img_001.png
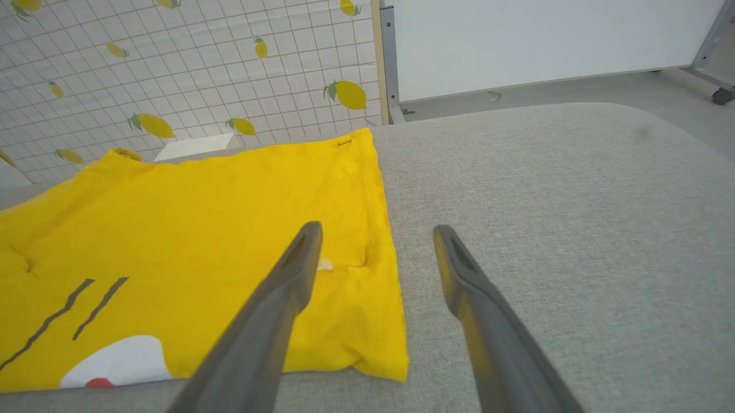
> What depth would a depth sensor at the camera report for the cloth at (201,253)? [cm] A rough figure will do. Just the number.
23
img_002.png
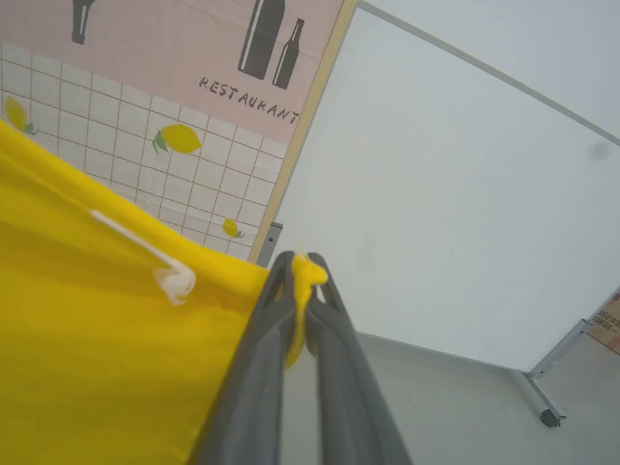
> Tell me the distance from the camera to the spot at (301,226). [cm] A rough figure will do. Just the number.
86
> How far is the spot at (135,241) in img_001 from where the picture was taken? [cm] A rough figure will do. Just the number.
24
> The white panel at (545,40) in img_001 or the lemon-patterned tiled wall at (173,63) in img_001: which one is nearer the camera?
lemon-patterned tiled wall
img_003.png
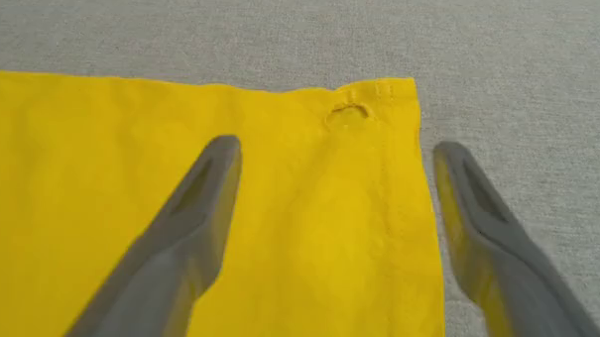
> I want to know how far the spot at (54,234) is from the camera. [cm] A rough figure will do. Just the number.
18
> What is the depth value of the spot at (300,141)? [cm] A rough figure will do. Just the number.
20
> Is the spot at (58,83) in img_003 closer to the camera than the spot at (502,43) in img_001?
yes
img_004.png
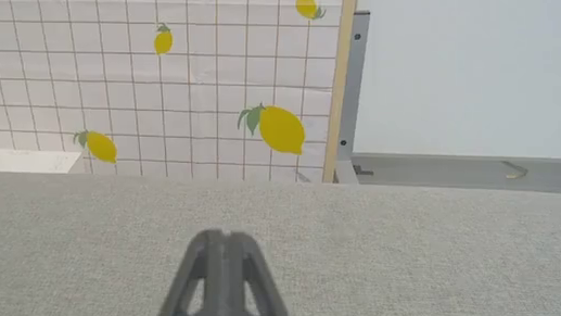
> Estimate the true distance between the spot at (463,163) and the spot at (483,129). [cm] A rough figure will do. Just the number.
10
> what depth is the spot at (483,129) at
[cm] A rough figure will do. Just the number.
118
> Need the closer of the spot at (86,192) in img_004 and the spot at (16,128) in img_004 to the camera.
spot at (86,192) in img_004
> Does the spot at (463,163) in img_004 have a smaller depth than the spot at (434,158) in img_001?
no
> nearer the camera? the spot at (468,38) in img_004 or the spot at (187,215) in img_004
spot at (187,215) in img_004
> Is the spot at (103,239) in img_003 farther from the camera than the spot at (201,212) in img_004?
no
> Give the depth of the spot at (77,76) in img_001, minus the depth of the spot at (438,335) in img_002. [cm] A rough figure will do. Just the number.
-39
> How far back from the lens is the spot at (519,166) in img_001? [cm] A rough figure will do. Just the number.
26
